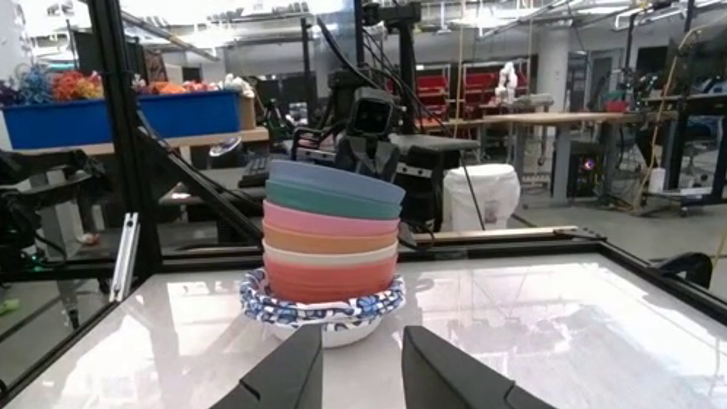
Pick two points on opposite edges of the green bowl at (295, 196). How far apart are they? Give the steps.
Actual size ~ 14.3 cm
Edge pixels: (266, 190), (394, 217)
Size in the image = sqrt((394 - 266)**2 + (217 - 190)**2) = 131 px
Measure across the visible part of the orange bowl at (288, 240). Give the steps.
Actual size ~ 13.6 cm
Edge pixels: (265, 235), (388, 245)
Size in the image = sqrt((388 - 265)**2 + (245 - 235)**2) = 123 px
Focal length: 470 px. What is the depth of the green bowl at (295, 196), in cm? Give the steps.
Distance from the camera = focal length * actual size / size in the image = 470 * 14.3 / 131 = 51.3 cm
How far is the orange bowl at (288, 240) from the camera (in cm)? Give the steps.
Distance from the camera = focal length * actual size / size in the image = 470 * 13.6 / 123 = 52.0 cm
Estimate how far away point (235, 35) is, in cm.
465.3
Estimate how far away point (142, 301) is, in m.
0.724
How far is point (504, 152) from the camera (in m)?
5.147
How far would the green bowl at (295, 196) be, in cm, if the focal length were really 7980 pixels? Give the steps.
Distance from the camera = focal length * actual size / size in the image = 7980 * 14.3 / 131 = 871.1 cm
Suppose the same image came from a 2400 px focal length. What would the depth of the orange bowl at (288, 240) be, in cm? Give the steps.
Distance from the camera = focal length * actual size / size in the image = 2400 * 13.6 / 123 = 265.4 cm
